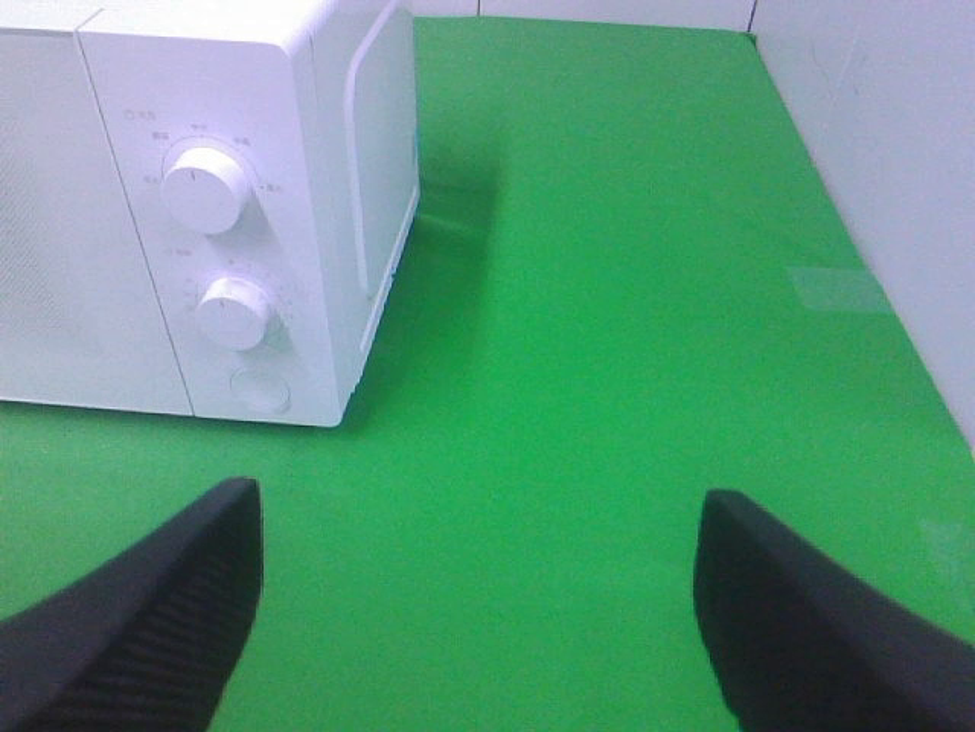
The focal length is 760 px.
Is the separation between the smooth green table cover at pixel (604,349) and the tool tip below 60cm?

Yes.

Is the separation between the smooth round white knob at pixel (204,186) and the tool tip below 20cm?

No.

